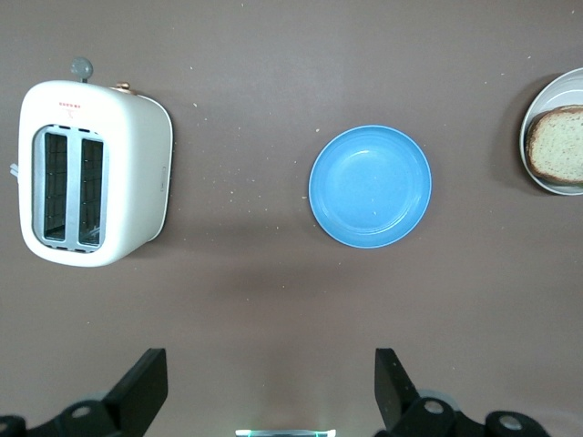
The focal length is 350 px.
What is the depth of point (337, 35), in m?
0.54
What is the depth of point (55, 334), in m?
0.63
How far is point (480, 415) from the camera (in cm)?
69.6
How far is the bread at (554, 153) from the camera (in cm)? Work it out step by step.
True size ≈ 10.9 cm
Opposite edges: (554, 109), (554, 181)
Apparent size = 181 - 109 = 72 px
Depth = focal length · true size / apparent size = 350 · 10.9 / 72 = 53.0 cm
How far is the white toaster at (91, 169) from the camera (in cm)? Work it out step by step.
True size ≈ 21.6 cm
Opposite edges: (83, 266), (99, 87)
Apparent size = √((99 - 83)² + (266 - 87)²) = 180 px
Depth = focal length · true size / apparent size = 350 · 21.6 / 180 = 42.0 cm
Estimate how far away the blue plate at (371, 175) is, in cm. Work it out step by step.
True size ≈ 19.8 cm
Opposite edges: (325, 231), (414, 142)
Apparent size = √((414 - 325)² + (231 - 142)²) = 126 px
Depth = focal length · true size / apparent size = 350 · 19.8 / 126 = 55.0 cm
